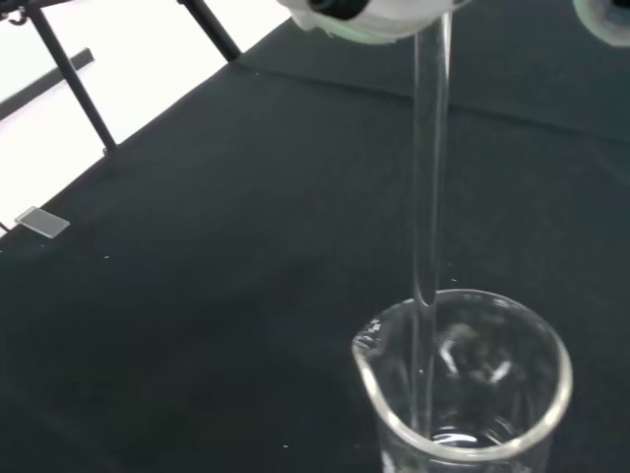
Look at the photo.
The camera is 27.5 cm above the work surface.
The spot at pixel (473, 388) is 4.9 cm above the work surface.
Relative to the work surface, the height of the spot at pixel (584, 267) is 0.0 cm.
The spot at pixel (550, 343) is 9.6 cm above the work surface.
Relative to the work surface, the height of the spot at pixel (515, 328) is 8.9 cm.
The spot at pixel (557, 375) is 9.5 cm above the work surface.
